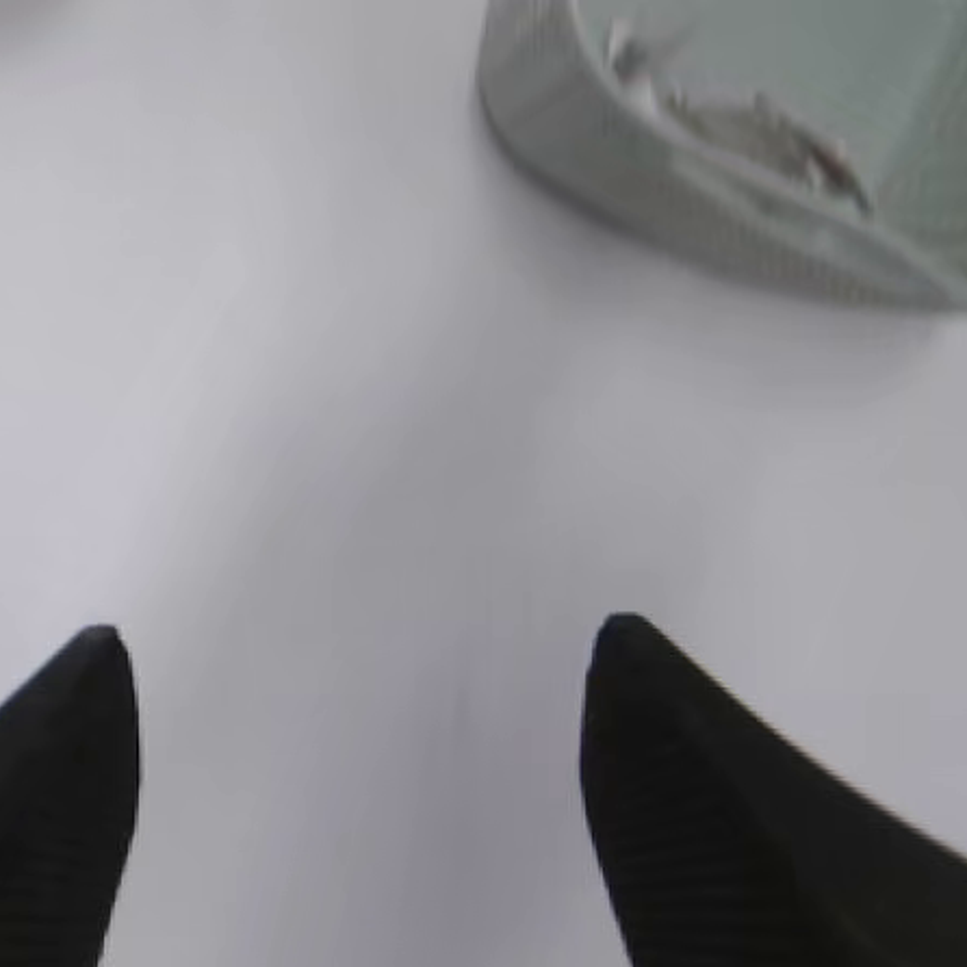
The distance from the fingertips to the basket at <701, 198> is 150mm.
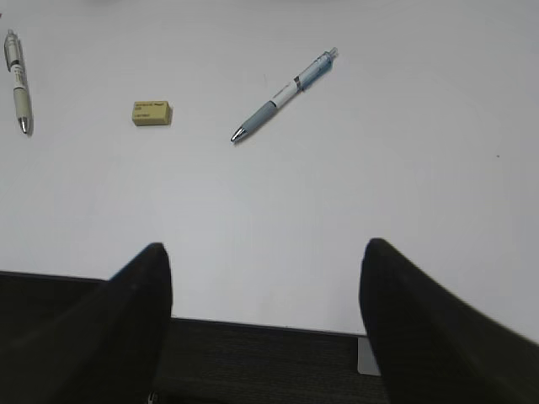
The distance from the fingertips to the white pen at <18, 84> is 404mm.
